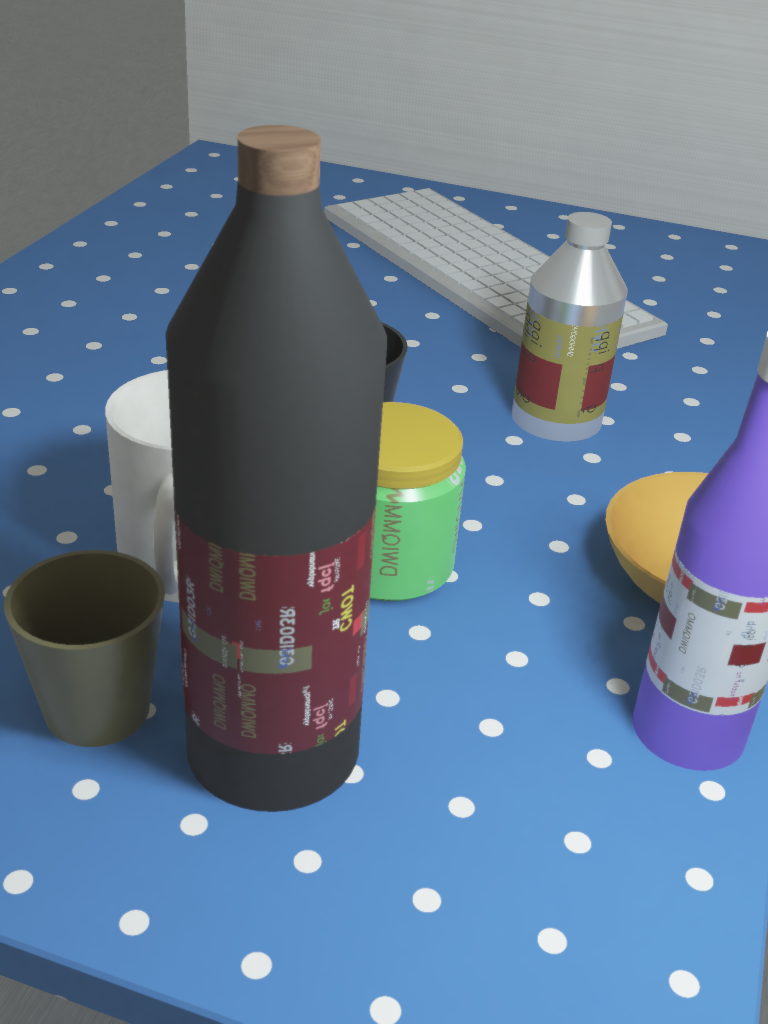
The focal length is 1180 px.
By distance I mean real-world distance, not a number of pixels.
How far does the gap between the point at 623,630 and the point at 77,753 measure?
12.47 inches

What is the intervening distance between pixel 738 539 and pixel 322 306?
222 millimetres

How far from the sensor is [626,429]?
885 mm

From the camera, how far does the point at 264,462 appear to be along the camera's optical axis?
451mm

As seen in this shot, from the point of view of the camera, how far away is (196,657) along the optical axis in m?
0.529

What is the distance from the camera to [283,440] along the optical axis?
0.446 m

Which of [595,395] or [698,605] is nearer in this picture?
[698,605]

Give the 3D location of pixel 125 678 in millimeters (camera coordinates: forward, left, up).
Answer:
(568, 125, -80)

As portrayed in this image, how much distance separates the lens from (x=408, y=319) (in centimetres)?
101.7

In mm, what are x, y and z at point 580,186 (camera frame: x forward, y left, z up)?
(1257, -210, 348)

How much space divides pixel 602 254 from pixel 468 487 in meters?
0.184

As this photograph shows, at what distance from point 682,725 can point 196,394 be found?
0.306 metres

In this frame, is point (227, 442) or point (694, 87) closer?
point (227, 442)

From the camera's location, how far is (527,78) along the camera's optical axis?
1215 mm

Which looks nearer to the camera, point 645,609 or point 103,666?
point 103,666

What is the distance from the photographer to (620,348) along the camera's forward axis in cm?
99.6

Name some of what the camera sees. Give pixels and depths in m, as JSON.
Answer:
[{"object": "keyboard", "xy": [464, 259], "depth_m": 1.093}]

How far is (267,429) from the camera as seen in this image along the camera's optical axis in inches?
17.44
